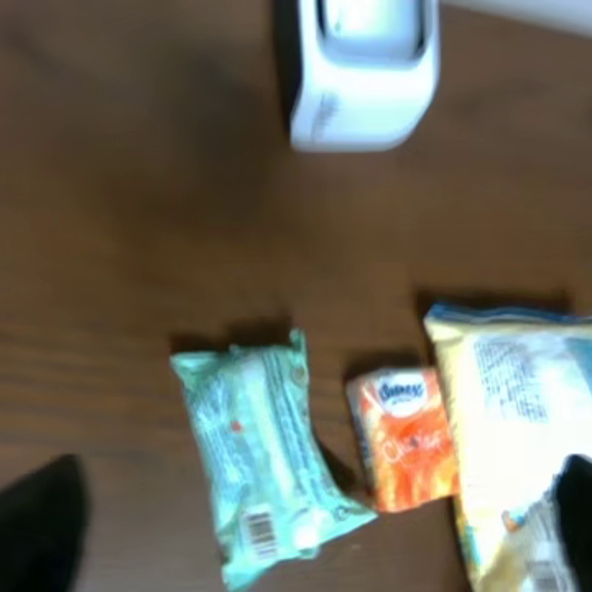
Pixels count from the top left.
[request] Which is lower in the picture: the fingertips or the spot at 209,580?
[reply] The spot at 209,580.
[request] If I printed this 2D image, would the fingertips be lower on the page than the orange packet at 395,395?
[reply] Yes.
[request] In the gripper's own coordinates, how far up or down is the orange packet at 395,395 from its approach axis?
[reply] 11.6 cm down.
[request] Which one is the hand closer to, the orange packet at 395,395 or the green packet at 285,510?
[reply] The green packet.
